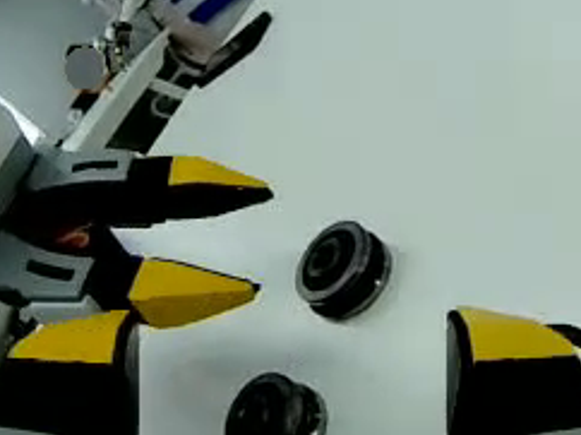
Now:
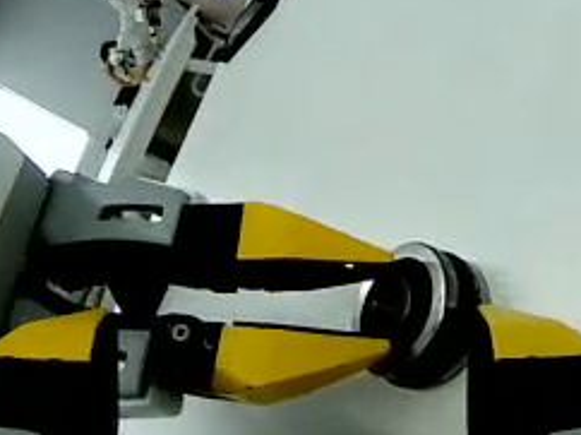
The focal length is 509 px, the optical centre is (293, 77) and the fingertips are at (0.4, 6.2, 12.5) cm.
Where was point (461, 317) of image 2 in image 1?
[367, 280]
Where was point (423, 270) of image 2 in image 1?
[351, 240]
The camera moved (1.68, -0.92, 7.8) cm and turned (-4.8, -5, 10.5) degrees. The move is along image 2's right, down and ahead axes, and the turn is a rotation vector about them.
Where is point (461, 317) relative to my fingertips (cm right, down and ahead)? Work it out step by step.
Same point in image 1: (367, 280)
Lens distortion: too large to triangulate
Depth ≈ 11.9 cm
Right of the camera ≈ 4.5 cm
Down from the camera ≈ 6.3 cm
From the fingertips = (right, down, depth) - fingertips = (4.5, 6.3, 11.9) - (0.4, 6.2, 12.5) = (4.1, 0.1, -0.6) cm
Would the fingertips close on that exact spot? maybe
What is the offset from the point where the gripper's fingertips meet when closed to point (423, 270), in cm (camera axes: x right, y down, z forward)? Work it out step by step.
Same point in image 1: (351, 240)
Lens distortion: noticeable, but triangulation still works here
Without the rotation = (351, 240) rotated by (4.8, 5, -10.5) degrees = (419, 179)
Shift in y = 179 - 270 = -91 px
Pixels from centre = 179 - 77 = 102 px
Depth = (focal length * move down - pixels from centre * move ahead) / shift = (509 * (-0.92) - 102 * 7.8) / (-91) = (-468.28 - 795.6) / (-91) = -1263.88 / (-91) = 13.9 cm
Right of the camera ≈ 3.8 cm
Down from the camera ≈ 5.6 cm
From the fingertips = (right, down, depth) - fingertips = (3.8, 5.6, 13.9) - (0.4, 6.2, 12.5) = (3.4, -0.6, 1.4) cm
Would the fingertips close on that exact spot? maybe
